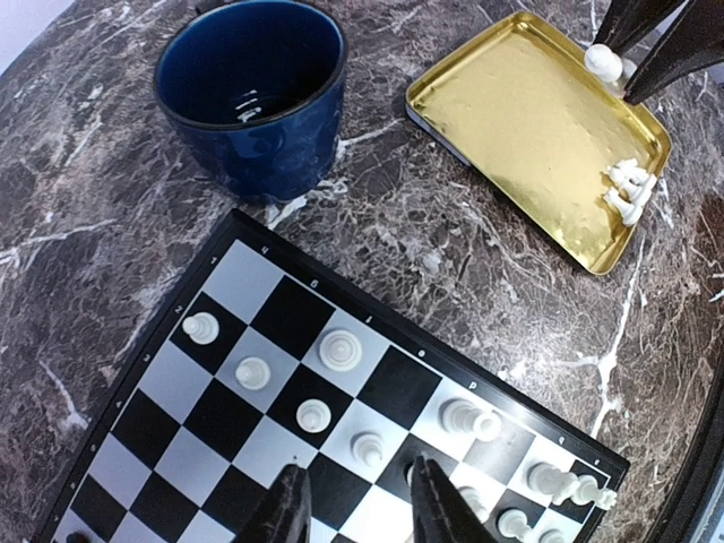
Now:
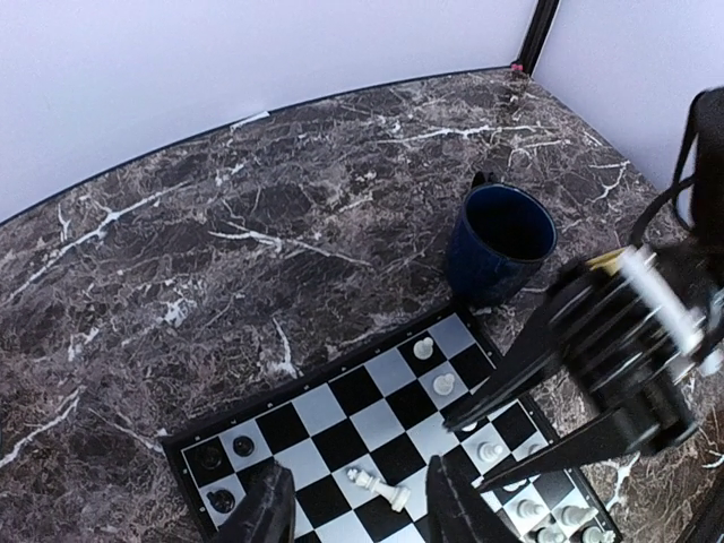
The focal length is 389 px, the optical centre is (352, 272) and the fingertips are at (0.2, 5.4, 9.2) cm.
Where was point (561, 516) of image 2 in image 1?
[527, 484]
